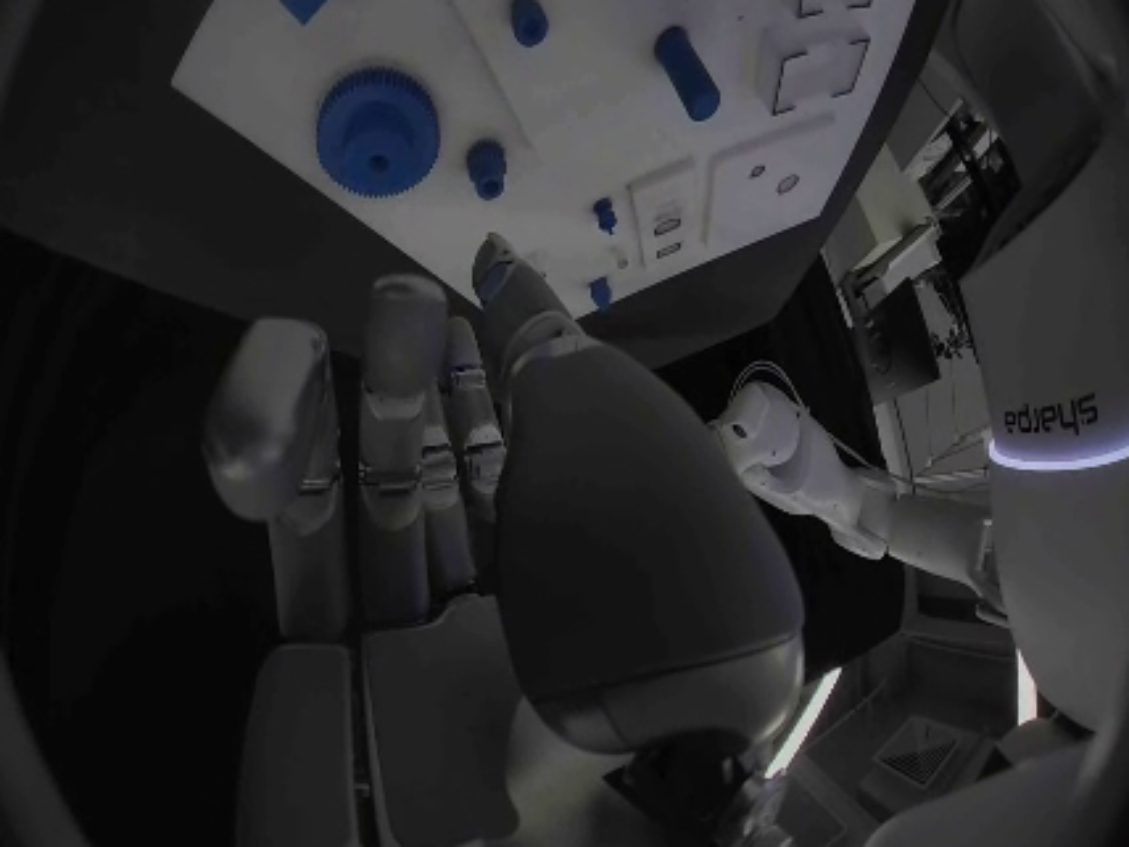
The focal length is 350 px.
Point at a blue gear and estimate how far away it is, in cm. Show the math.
Location: (378, 130)
Endpoints: (378, 69), (378, 196)
Span in the image = 196 - 69 = 127 px
Actual span ~ 5.2 cm
Distance from the camera = focal length * actual span / span in the image = 350 * 5.2 / 127 = 14.3 cm
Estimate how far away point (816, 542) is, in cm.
106.0
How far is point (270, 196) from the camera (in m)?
0.160
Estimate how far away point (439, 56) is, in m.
0.130
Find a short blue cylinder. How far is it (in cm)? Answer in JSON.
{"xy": [676, 54], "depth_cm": 12.5}
